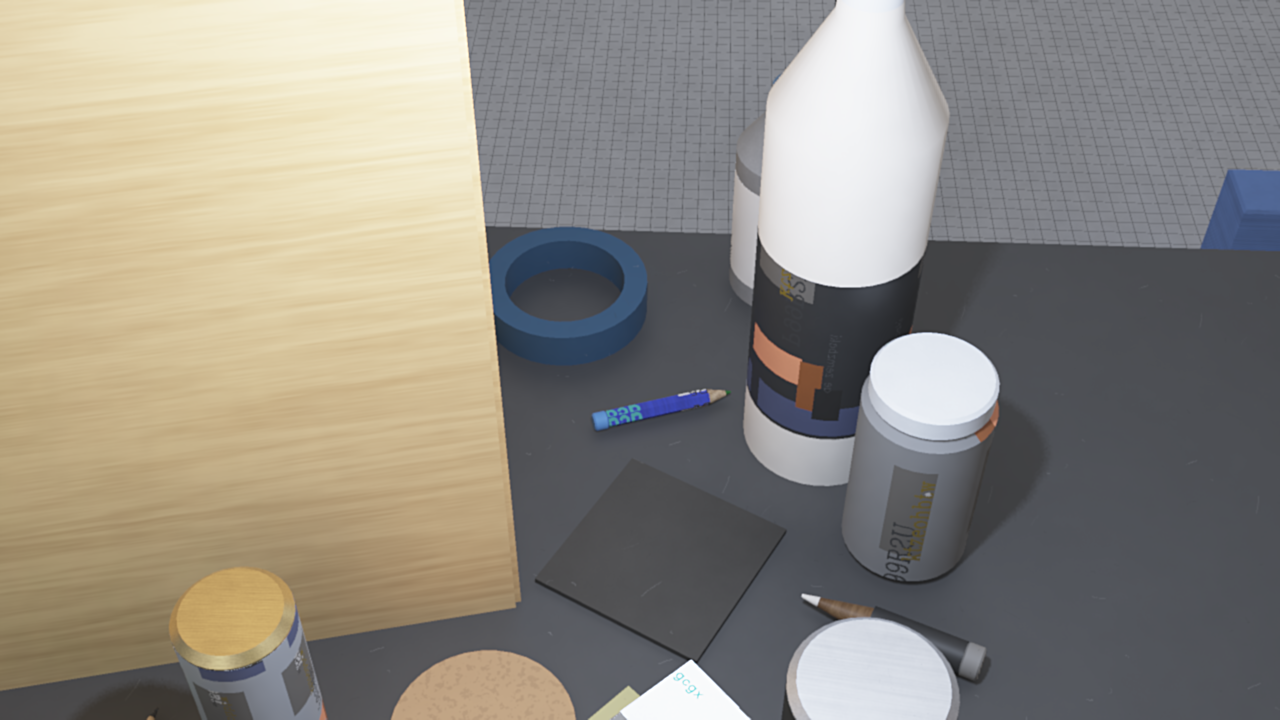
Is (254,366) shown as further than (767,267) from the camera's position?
No

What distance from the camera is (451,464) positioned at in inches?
27.93

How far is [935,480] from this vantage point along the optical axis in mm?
745

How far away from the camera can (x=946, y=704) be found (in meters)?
0.63

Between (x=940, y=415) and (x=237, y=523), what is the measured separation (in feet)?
1.11

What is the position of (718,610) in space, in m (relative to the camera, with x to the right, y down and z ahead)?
(0.042, 0.133, 0.794)

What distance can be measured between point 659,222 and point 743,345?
1.52 meters

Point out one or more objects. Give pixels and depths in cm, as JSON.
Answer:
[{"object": "pencil", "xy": [655, 408], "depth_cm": 88.9}, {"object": "tile", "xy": [662, 559], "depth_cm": 81.8}]

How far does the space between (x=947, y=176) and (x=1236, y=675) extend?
6.016ft

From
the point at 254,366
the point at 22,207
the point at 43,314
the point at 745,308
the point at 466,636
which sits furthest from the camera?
the point at 745,308

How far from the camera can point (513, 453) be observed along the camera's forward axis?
877mm

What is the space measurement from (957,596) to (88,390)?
0.45 meters

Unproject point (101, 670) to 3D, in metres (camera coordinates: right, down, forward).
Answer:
(-0.277, 0.160, 0.769)

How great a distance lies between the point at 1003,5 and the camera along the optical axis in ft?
9.52

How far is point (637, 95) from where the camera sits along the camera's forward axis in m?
2.69

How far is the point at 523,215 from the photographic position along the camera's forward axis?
8.064 ft

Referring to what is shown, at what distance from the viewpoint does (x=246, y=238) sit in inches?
23.30

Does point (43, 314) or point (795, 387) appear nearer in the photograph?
point (43, 314)
